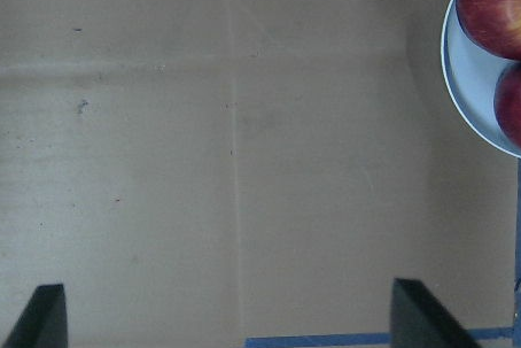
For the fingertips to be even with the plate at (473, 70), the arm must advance 25 cm.
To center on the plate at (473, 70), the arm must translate right.
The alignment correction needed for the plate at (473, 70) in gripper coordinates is 21 cm to the right and 6 cm up.
